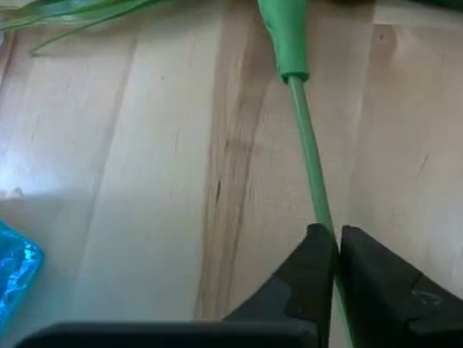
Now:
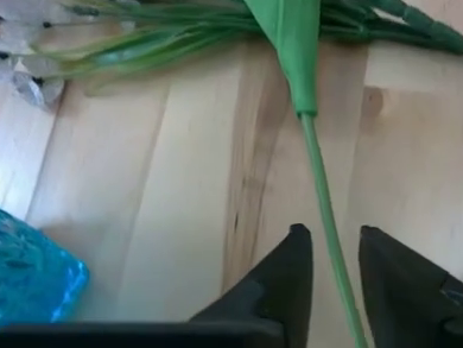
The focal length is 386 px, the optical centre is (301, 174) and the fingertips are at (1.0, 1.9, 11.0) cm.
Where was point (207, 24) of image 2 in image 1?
out of view
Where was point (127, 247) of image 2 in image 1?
[89, 224]
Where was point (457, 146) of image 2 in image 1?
out of view
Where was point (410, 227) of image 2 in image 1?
[431, 192]
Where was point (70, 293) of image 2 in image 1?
[18, 281]
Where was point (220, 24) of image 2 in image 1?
out of view
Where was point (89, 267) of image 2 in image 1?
[44, 249]
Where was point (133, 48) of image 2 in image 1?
out of view
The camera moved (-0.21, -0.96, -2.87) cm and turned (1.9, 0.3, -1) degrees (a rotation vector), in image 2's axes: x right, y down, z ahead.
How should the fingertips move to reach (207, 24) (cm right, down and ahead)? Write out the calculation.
Match in image 1: out of view, so can't triangulate
Estimated depth ≈ 17.0 cm
Right of the camera = (x - centre x) × depth / focal length = (207 - 301) × 17.0 / 386 = -4.1 cm
Down from the camera = (y - centre y) × depth / focal length = (24 - 174) × 17.0 / 386 = -6.6 cm
From the fingertips = (right, down, depth) - fingertips = (-4.1, -6.6, 17.0) - (1.0, 1.9, 11.0) = (-5.1, -8.5, 6.0) cm
Between the fingers? no
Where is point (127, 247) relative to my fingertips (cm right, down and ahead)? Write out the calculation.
Match in image 1: (89, 224)
Lens distortion: small
With the camera's turn undone = (89, 224) rotated by (-1.9, -0.3, 1) degrees = (84, 233)
Parallax in x = 84 - 127 = -43 px
Pixels from centre = 84 - 301 = -217 px
Depth = (focal length × move right - pixels from centre × move ahead) / parallax = (386 × (-0.21) - (-217) × (-2.87)) / (-43) = (-81.06 - 622.79) / (-43) = -703.85 / (-43) = 16.4 cm
Right of the camera = (x - centre x) × depth / focal length = (127 - 301) × 16.4 / 386 = -7.4 cm
Down from the camera = (y - centre y) × depth / focal length = (247 - 174) × 16.4 / 386 = 3.1 cm
From the fingertips = (right, down, depth) - fingertips = (-7.4, 3.1, 16.4) - (1.0, 1.9, 11.0) = (-8.4, 1.2, 5.4) cm
Between the fingers? no
